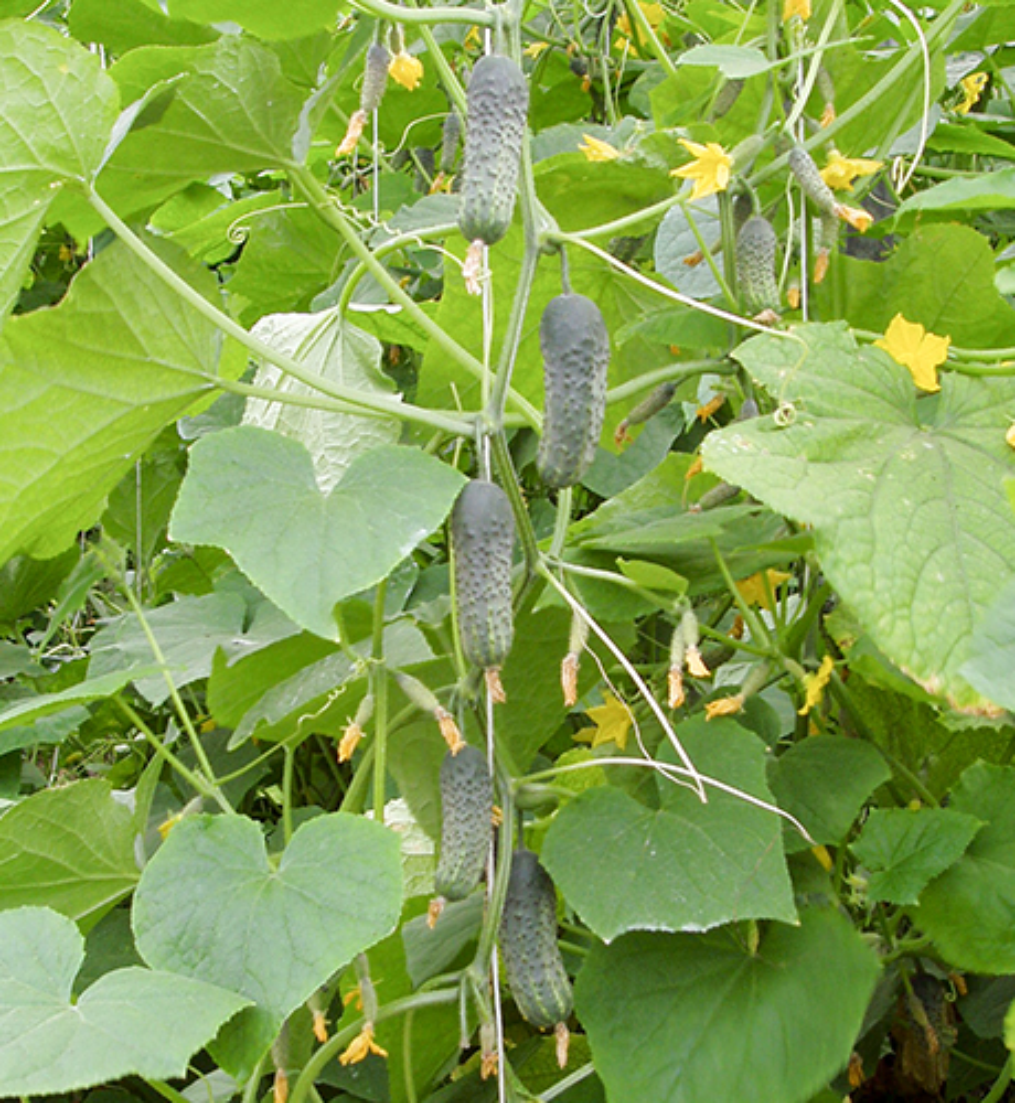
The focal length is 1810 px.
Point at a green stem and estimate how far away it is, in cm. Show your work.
Location: (265, 349)
Edges: (89, 199), (464, 433)
Span in the image = sqrt((464 - 89)**2 + (433 - 199)**2) = 442 px
True span ~ 24.1 cm
Depth = focal length * true span / span in the image = 1810 * 24.1 / 442 = 98.7 cm
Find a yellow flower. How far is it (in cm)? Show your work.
Location: (916, 351)
Edges: (890, 325), (938, 389)
Span in the image = sqrt((938 - 890)**2 + (389 - 325)**2) = 80 px
True span ~ 4.7 cm
Depth = focal length * true span / span in the image = 1810 * 4.7 / 80 = 106.3 cm
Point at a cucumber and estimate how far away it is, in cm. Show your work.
Location: (484, 572)
Edges: (479, 479), (493, 687)
Span in the image = sqrt((493 - 479)**2 + (687 - 479)**2) = 208 px
True span ~ 10.5 cm
Depth = focal length * true span / span in the image = 1810 * 10.5 / 208 = 91.4 cm
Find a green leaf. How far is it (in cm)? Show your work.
Location: (310, 521)
Edges: (177, 506), (435, 526)
Span in the image = sqrt((435 - 177)**2 + (526 - 506)**2) = 259 px
True span ~ 13.2 cm
Depth = focal length * true span / span in the image = 1810 * 13.2 / 259 = 92.2 cm
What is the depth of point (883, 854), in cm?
103.1
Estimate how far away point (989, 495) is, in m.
0.952
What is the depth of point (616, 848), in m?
0.959
